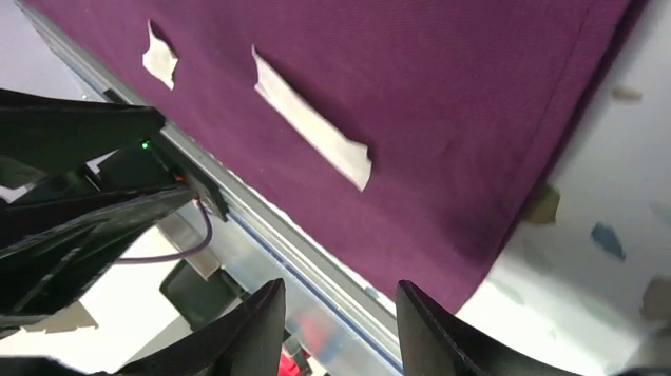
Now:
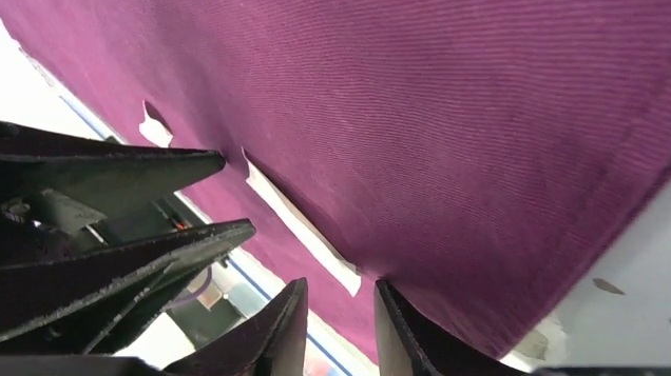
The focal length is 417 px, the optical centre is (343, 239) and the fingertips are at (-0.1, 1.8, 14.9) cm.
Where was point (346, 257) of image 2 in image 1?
[357, 140]
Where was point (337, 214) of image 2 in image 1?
[350, 98]
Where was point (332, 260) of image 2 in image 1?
[343, 152]
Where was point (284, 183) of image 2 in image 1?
[295, 78]
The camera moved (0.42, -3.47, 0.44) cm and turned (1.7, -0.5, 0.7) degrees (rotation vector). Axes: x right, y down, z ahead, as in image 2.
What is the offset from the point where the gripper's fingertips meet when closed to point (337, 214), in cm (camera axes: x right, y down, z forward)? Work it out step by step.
Same point in image 1: (350, 98)
Lens distortion: small
Corrected for the turn = (350, 98) rotated by (-1.7, 0.5, -0.7) degrees = (352, 112)
Disparity in y = 112 - 214 = -102 px
Pixels from centre = 112 - 239 = -127 px
Depth = (focal length × move down - pixels from centre × move ahead) / disparity = (417 × (-3.47) - (-127) × 0.44) / (-102) = (-1446.99 - (-55.88)) / (-102) = -1391.11 / (-102) = 13.6 cm
Right of the camera = (x - centre x) × depth / focal length = (337 - 343) × 13.6 / 417 = -0.2 cm
Down from the camera = (y - centre y) × depth / focal length = (214 - 239) × 13.6 / 417 = -0.8 cm
Offset = (right, down, depth) - fingertips = (-0.2, -0.8, 13.6) - (-0.1, 1.8, 14.9) = (-0.1, -2.6, -1.3) cm
Between the fingers? no
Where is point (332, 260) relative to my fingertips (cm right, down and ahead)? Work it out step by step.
Same point in image 1: (343, 152)
Lens distortion: small
Corrected for the turn = (343, 152) rotated by (-1.7, 0.5, -0.7) degrees = (346, 165)
Disparity in y = 165 - 260 = -95 px
Pixels from centre = 165 - 239 = -74 px
Depth = (focal length × move down - pixels from centre × move ahead) / disparity = (417 × (-3.47) - (-74) × 0.44) / (-95) = (-1446.99 - (-32.56)) / (-95) = -1414.43 / (-95) = 14.9 cm
Right of the camera = (x - centre x) × depth / focal length = (332 - 343) × 14.9 / 417 = -0.4 cm
Down from the camera = (y - centre y) × depth / focal length = (260 - 239) × 14.9 / 417 = 0.8 cm
Offset = (right, down, depth) - fingertips = (-0.4, 0.8, 14.9) - (-0.1, 1.8, 14.9) = (-0.3, -1.0, 0.0) cm
Between the fingers? maybe
